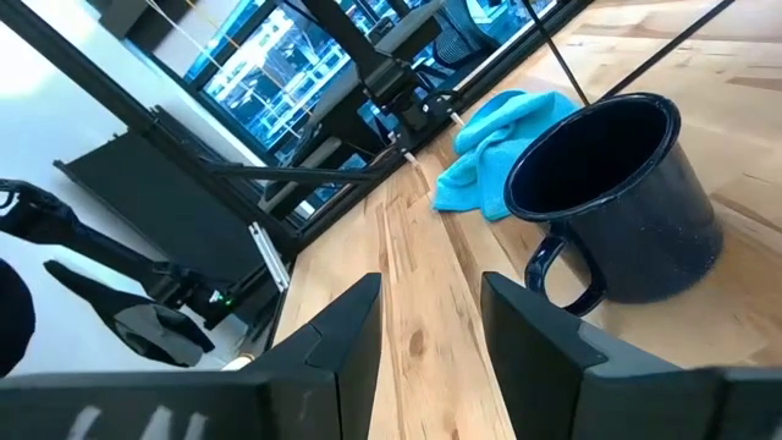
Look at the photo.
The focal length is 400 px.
### Is the crumpled teal cloth at pixel (501,139) more than 7.3 inches distant from the gripper fingertips along a straight line?
yes

### The crumpled teal cloth at pixel (501,139) remains still. In the picture, must the black mug travel down or up to get to it?
up

### The black mug is the goal; which way does the crumpled teal cloth at pixel (501,139) move relative to the camera: farther or closer?
closer

### If the gripper wants to steer clear of the black mug, which way should it move laterally?
left

